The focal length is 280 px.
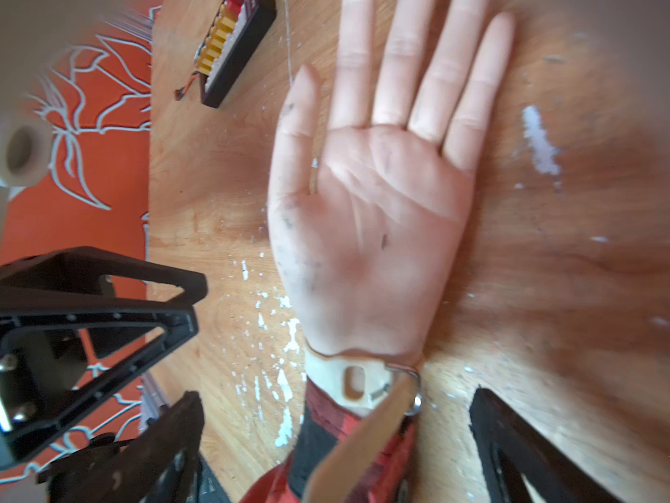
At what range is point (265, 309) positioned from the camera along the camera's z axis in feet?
0.849

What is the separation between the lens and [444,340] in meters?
0.135

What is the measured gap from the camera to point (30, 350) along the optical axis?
11.6 centimetres

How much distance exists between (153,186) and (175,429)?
2.145 feet

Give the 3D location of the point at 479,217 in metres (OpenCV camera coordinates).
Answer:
(0.064, -0.014, 0.123)

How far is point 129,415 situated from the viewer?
0.675 meters

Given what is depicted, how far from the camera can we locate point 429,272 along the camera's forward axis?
0.120 meters

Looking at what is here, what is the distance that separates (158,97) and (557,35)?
0.703 metres

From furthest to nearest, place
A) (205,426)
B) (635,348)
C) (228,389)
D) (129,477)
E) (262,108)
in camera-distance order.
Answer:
(205,426)
(228,389)
(262,108)
(635,348)
(129,477)

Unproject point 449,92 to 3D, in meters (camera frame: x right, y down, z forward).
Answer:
(0.049, -0.064, 0.118)

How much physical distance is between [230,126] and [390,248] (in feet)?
0.918

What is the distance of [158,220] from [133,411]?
1.453 ft

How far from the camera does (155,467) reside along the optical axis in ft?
0.237

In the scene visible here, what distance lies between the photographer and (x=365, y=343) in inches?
4.86

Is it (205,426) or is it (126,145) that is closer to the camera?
(205,426)

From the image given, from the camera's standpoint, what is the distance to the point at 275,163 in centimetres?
12.7

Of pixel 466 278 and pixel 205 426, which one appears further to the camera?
pixel 205 426
